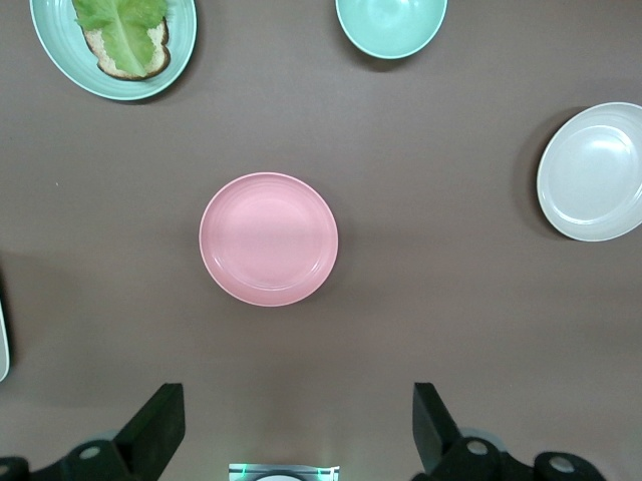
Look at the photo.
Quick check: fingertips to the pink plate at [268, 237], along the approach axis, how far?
41.7 cm.

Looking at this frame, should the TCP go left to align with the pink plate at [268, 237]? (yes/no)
Yes.

